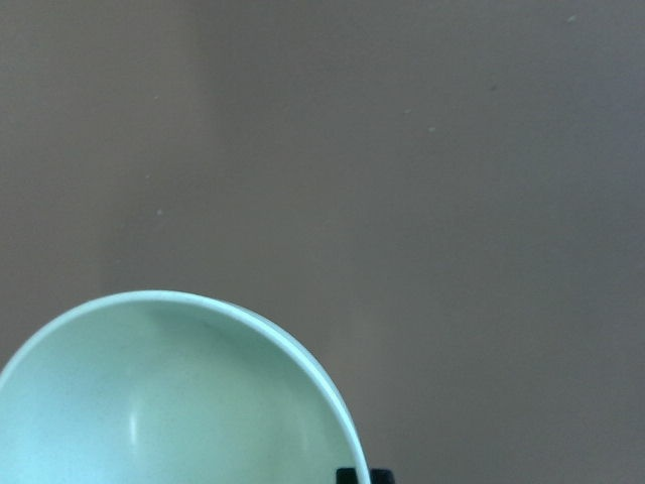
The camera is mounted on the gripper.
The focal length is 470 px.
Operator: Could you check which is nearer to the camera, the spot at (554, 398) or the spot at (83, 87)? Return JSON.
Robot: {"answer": "spot at (554, 398)"}
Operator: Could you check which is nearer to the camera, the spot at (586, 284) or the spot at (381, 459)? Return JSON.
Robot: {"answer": "spot at (586, 284)"}
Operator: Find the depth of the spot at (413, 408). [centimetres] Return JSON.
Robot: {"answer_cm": 24.4}
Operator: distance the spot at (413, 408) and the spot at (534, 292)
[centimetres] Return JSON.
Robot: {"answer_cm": 8.5}
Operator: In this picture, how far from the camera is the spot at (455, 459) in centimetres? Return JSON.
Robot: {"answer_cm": 24.1}
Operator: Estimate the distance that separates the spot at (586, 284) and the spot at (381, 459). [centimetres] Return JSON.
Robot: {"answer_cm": 13.8}
